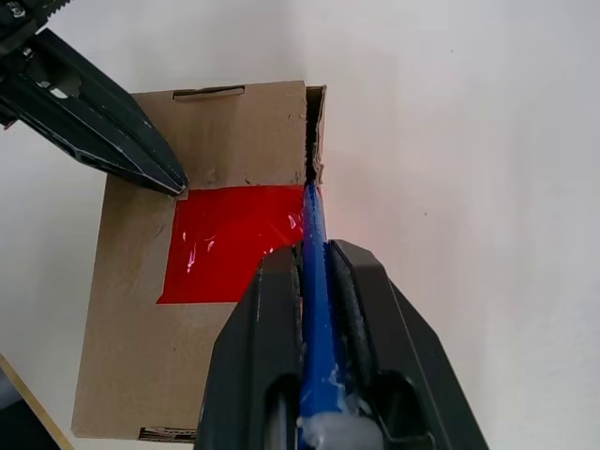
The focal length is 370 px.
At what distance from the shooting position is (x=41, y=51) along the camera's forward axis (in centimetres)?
13.1

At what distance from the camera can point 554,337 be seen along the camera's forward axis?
17.9cm

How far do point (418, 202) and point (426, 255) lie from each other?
0.029m

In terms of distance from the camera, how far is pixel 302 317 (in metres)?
0.069

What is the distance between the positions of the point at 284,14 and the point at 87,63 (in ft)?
0.502

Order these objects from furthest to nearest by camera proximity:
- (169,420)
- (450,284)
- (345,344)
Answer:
(450,284) → (169,420) → (345,344)

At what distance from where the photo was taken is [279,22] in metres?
0.246

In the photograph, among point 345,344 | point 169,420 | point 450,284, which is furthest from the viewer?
point 450,284

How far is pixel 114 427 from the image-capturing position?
11.6 centimetres

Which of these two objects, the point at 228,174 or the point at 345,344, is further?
the point at 228,174

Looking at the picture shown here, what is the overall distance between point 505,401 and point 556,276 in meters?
0.068

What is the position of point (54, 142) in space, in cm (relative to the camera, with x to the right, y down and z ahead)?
(-8.6, -2.9, 13.2)

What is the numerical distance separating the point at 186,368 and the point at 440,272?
0.135 m

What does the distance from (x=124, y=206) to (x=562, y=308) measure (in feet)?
0.687

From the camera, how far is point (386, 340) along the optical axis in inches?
2.44

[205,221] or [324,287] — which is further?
[205,221]

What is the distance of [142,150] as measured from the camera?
13.5cm

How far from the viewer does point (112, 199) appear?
14.8cm

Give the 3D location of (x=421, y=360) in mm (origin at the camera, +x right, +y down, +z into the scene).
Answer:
(21, 23, 61)

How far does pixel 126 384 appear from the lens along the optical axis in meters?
0.120

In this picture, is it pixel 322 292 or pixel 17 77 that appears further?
pixel 17 77

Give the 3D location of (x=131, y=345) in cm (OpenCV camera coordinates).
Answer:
(-5.5, 4.1, 12.5)

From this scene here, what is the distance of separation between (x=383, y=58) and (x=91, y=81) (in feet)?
0.549
